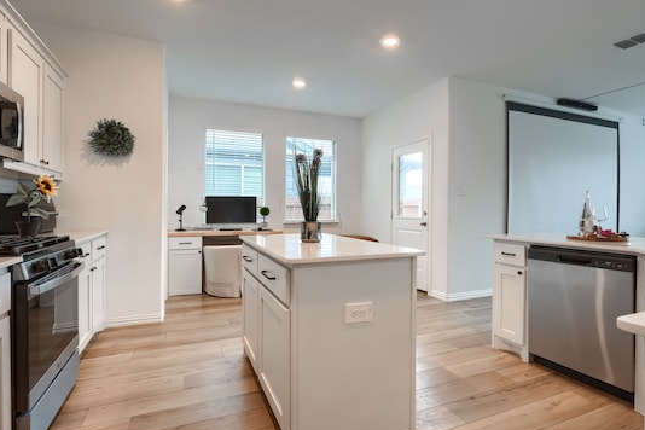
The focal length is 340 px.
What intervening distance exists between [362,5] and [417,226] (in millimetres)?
2913

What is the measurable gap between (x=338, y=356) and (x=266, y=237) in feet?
3.55

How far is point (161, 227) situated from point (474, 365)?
2.94 m

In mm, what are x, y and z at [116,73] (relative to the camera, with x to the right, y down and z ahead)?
(-1877, -1300, 3150)

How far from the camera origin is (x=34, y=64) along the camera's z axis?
8.06 ft

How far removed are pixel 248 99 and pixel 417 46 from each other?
105 inches

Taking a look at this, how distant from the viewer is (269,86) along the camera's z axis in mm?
4448

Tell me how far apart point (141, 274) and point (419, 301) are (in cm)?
307

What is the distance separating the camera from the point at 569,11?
2685 mm

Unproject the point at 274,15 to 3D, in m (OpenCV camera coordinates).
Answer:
(-0.39, -1.65, 2.80)

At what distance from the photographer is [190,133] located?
5021mm

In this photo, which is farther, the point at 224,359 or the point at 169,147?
the point at 169,147

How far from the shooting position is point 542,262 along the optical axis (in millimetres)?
2378

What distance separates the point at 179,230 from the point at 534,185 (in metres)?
4.91

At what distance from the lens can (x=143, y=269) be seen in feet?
10.7

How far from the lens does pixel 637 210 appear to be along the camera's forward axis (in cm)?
580

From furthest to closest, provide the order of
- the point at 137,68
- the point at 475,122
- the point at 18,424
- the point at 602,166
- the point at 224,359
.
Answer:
the point at 602,166 → the point at 475,122 → the point at 137,68 → the point at 224,359 → the point at 18,424

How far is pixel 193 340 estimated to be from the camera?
296 centimetres

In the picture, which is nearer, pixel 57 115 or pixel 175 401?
pixel 175 401

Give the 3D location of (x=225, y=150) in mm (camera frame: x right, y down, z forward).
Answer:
(-1482, -995, 5255)

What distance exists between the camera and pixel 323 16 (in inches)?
111

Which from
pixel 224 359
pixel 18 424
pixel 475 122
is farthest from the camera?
pixel 475 122

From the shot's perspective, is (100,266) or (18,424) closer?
(18,424)
